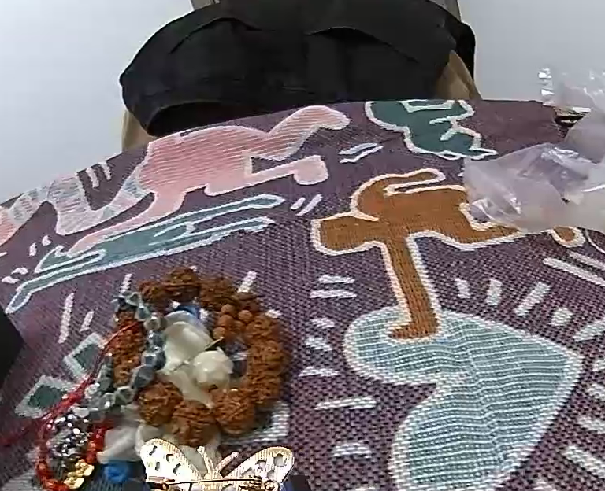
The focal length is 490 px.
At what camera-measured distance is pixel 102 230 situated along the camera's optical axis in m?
0.42

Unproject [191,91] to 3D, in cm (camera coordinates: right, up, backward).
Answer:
(-14.1, 21.6, -63.1)

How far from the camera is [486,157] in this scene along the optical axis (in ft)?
1.29

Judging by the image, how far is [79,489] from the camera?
0.18 m

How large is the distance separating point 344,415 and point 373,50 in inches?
20.85

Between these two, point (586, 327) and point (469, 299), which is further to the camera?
point (469, 299)

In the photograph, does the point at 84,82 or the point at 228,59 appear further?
the point at 84,82

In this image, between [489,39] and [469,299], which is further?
[489,39]

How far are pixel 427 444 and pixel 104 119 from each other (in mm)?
1765

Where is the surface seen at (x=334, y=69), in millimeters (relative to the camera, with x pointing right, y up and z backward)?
(49, 234, -614)

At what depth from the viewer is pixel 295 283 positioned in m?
0.28

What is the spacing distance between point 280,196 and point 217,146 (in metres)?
0.12

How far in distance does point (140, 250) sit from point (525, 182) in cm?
27.5

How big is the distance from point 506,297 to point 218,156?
0.31 metres

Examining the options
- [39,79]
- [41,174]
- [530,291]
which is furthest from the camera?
[41,174]

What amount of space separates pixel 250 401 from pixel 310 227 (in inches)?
6.26

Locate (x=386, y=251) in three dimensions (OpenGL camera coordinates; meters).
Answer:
(0.051, -0.002, -0.295)

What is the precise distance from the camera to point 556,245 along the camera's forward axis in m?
0.27

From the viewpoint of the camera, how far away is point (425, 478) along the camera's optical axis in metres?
0.16

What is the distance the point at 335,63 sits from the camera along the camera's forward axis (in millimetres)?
614

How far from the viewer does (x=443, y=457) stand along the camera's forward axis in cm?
16.8

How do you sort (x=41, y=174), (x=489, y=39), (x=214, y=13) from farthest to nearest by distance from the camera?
(x=41, y=174) > (x=489, y=39) > (x=214, y=13)

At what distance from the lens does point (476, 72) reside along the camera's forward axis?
159.1 centimetres
